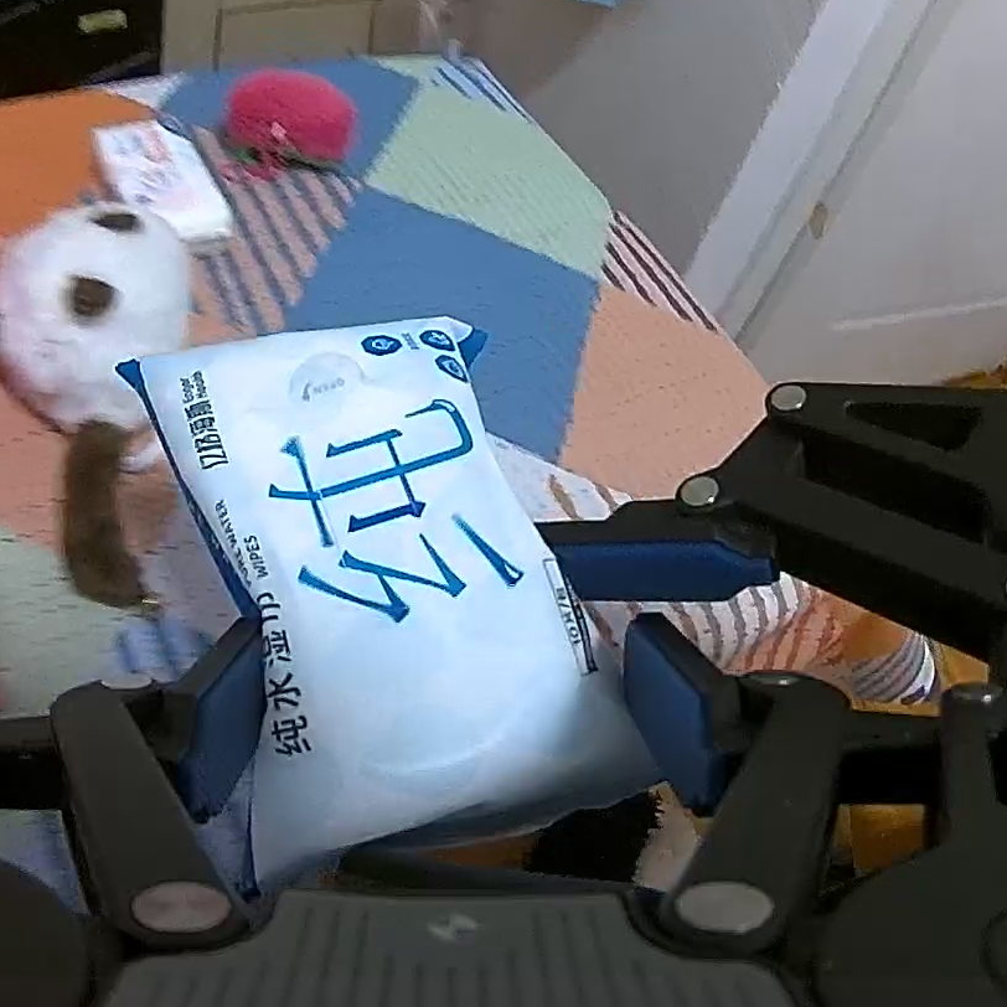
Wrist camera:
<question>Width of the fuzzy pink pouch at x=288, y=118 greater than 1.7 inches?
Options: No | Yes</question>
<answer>Yes</answer>
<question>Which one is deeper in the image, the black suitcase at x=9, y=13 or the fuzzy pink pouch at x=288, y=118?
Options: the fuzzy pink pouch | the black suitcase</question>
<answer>the black suitcase</answer>
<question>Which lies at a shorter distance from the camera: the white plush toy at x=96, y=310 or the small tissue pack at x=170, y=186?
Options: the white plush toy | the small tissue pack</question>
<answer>the white plush toy</answer>
